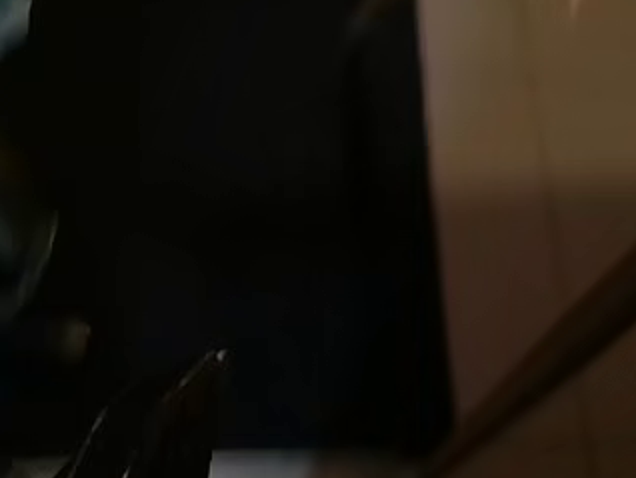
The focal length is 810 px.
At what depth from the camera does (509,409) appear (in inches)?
23.88

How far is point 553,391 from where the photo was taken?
0.572 m

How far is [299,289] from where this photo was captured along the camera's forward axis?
2.921 feet

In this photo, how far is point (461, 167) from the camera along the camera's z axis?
989 mm

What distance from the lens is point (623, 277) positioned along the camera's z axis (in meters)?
0.501

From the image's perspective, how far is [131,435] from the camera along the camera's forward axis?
0.087 meters

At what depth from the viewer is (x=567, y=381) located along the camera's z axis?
56.0 centimetres

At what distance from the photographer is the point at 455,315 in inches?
35.60

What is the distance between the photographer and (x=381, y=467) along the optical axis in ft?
2.722
